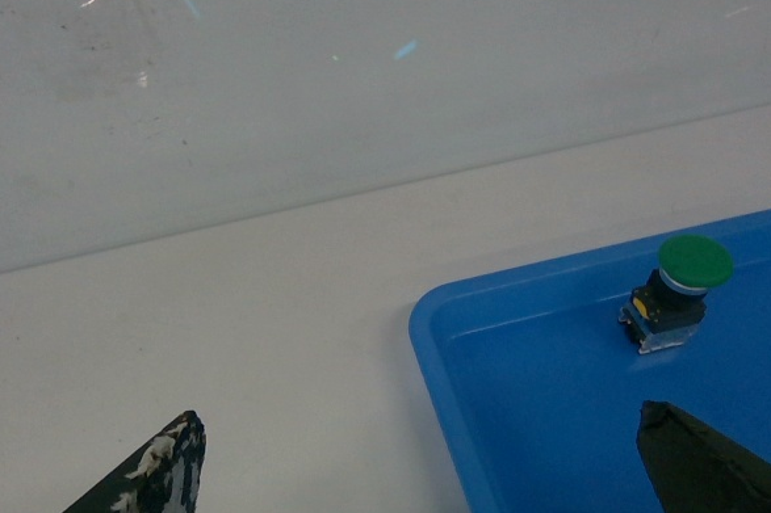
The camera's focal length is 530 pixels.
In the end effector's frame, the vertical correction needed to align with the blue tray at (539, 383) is 6 in down.
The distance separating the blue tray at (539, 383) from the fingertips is 10 in.
